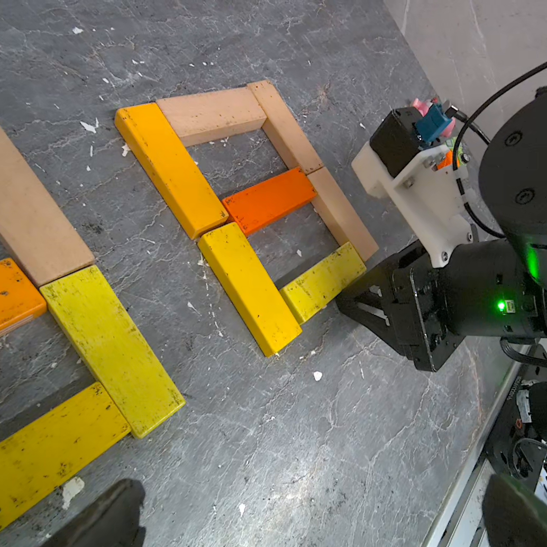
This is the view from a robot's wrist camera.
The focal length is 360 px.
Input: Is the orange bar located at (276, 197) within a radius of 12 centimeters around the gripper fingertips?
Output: No.
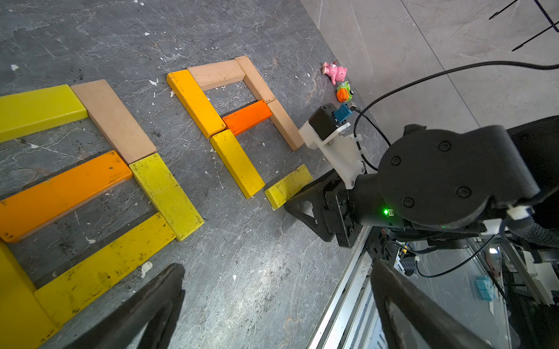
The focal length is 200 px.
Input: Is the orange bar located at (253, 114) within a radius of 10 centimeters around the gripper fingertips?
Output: No.
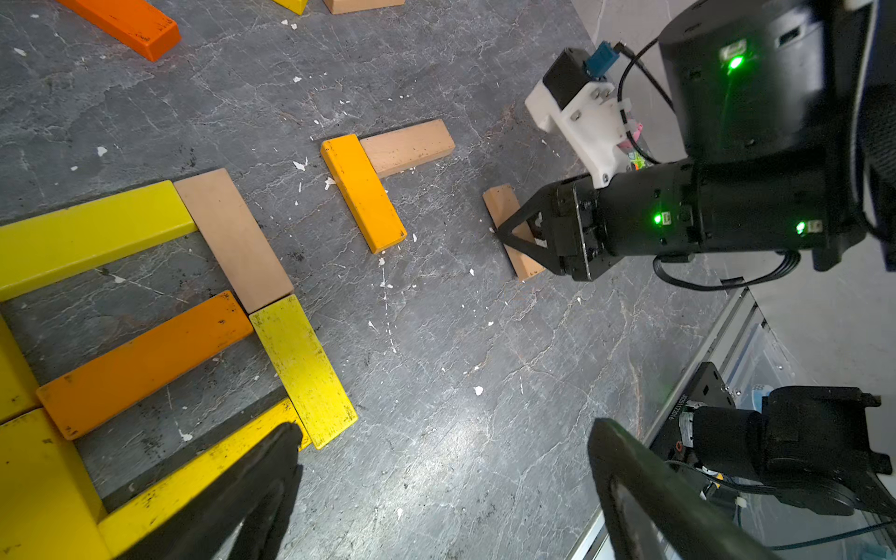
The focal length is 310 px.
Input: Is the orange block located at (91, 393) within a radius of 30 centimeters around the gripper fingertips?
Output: Yes.
